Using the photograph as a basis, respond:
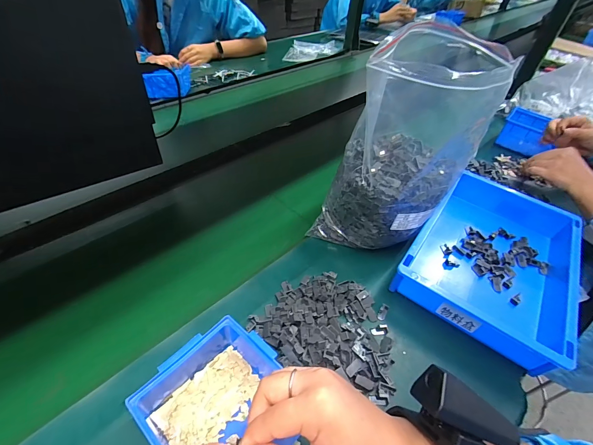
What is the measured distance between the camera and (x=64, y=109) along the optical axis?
0.466 meters

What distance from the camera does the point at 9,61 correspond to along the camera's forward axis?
39.7 centimetres

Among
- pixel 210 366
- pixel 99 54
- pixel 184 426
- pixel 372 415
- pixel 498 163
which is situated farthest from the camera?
pixel 498 163

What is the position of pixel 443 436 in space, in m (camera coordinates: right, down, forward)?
(0.100, 0.146, 0.203)

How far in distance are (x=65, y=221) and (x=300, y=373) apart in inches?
21.28

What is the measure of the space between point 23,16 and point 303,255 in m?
0.489

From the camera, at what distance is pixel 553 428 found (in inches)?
41.60

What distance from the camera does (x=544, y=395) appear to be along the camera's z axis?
1078mm

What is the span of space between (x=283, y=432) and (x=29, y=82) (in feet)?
1.794

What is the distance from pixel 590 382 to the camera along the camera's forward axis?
64.2cm

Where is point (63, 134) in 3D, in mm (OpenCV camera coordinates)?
(-379, -144, 486)

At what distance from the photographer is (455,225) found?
55.1 cm

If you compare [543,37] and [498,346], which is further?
[543,37]

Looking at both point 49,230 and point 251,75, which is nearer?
point 49,230

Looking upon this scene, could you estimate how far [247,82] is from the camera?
1048mm

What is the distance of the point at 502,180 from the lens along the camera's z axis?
664mm

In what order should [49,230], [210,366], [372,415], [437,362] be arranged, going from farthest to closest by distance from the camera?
1. [49,230]
2. [437,362]
3. [210,366]
4. [372,415]

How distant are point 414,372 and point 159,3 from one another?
1.381 m

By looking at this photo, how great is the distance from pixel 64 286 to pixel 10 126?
0.248 m

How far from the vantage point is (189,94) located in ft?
3.047

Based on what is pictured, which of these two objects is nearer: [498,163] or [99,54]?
[99,54]

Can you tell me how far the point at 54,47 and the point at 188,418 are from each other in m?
0.511

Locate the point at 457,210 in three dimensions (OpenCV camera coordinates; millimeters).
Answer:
(312, -23, 578)
